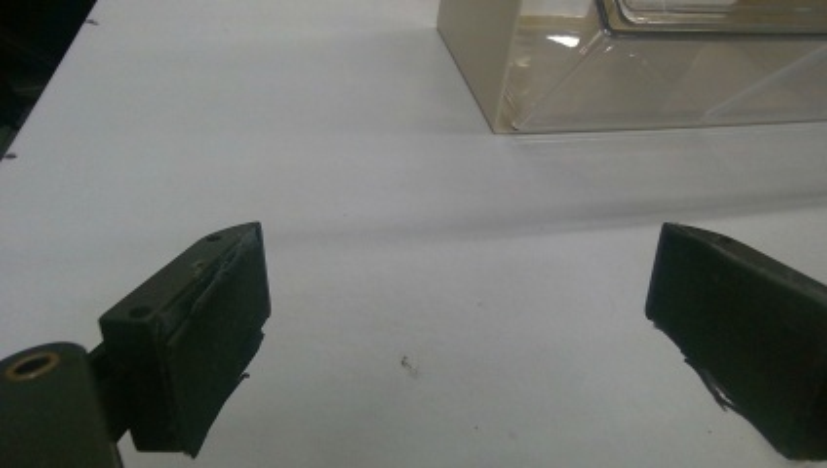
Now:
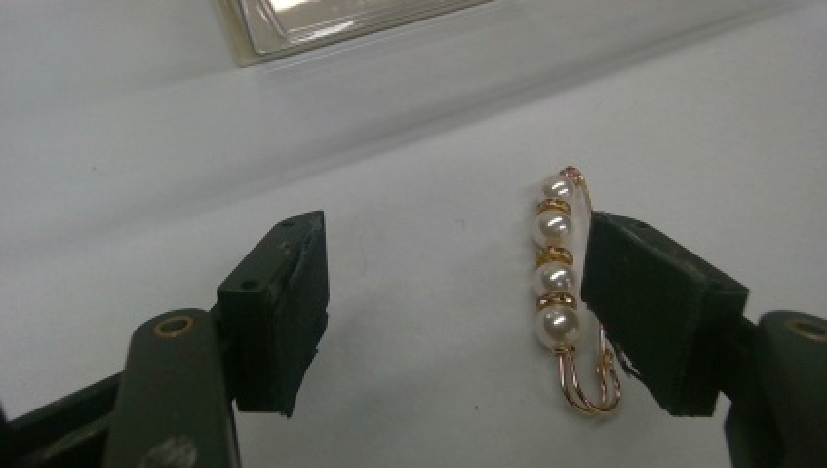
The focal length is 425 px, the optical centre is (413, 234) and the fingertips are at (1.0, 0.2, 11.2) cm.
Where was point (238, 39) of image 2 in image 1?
[499, 112]
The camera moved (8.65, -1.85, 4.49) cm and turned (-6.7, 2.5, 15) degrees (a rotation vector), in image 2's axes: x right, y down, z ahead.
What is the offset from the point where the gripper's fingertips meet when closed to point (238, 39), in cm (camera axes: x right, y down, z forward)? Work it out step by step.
Same point in image 1: (499, 112)
Lens distortion: small
Without the rotation = (499, 112) rotated by (6.7, -2.5, -15) degrees = (441, 41)
Disparity in x = 441 - 238 = 203 px
Pixels from centre = 441 - 413 = 28 px
Depth = (focal length · move right - pixels from centre · move ahead) / disparity = (425 · 8.65 - 28 · 4.49) / 203 = (3676.25 - 125.72) / 203 = 3550.53 / 203 = 17.5 cm
Right of the camera = (x - centre x) · depth / focal length = (238 - 413) · 17.5 / 425 = -7.2 cm
Down from the camera = (y - centre y) · depth / focal length = (39 - 234) · 17.5 / 425 = -8.0 cm
From the fingertips = (right, down, depth) - fingertips = (-7.2, -8.0, 17.5) - (1.0, 0.2, 11.2) = (-8.2, -8.2, 6.3) cm
Between the fingers? no
